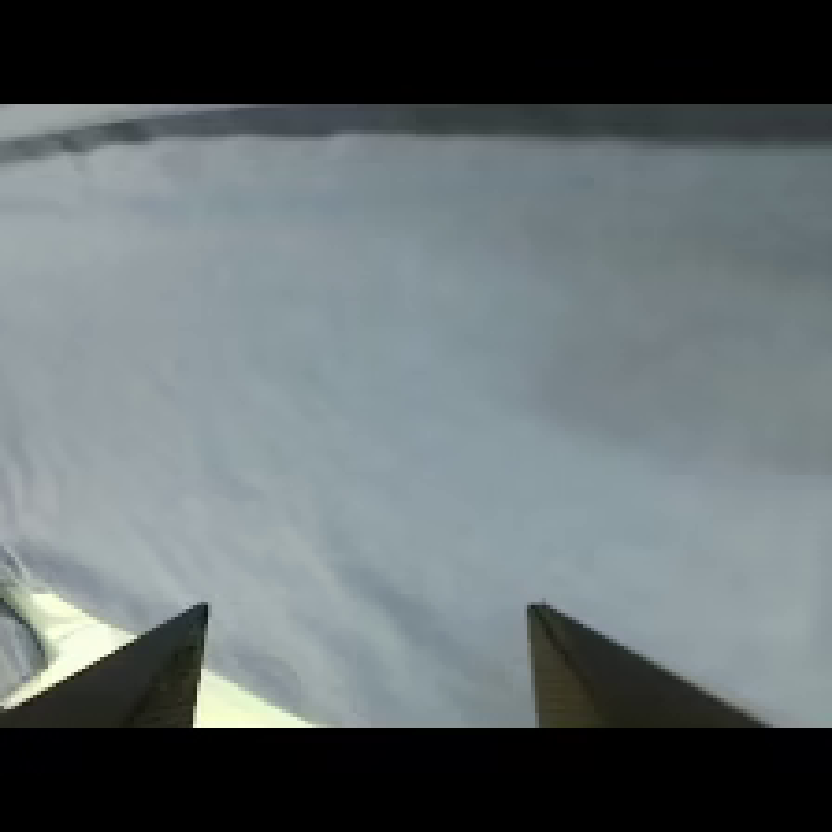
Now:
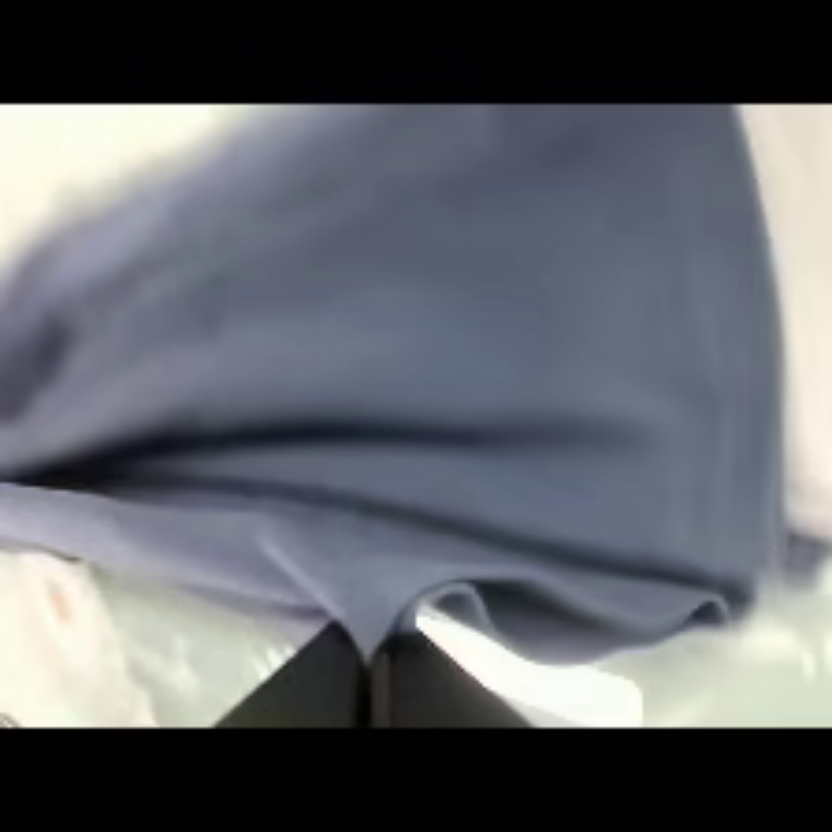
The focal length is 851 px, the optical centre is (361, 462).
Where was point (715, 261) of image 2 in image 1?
out of view
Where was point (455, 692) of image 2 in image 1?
on the gripper
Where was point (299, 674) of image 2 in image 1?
on the gripper
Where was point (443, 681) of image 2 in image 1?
on the gripper
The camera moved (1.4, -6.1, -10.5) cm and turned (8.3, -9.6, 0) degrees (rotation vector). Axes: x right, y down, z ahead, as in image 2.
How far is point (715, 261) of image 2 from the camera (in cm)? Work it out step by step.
Same point in image 1: out of view, so can't triangulate
Estimated depth ~ 20.8 cm
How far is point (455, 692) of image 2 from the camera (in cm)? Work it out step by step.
Same point in image 1: it moves with the camera, so can't triangulate
Estimated depth ~ 14.4 cm
